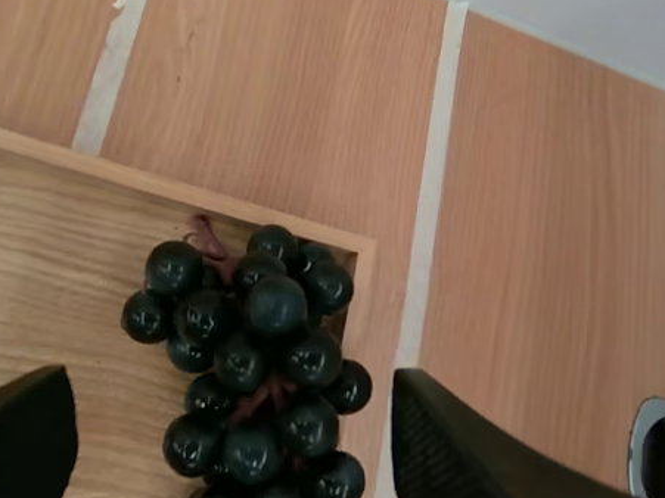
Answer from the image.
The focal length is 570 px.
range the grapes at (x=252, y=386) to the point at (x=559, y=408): 18.3 cm.
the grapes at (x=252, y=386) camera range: 19.3 cm.
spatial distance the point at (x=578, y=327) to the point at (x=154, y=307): 22.6 cm.
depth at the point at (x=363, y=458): 26.0 cm.
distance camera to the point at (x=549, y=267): 31.3 cm.
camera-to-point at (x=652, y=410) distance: 32.1 cm.
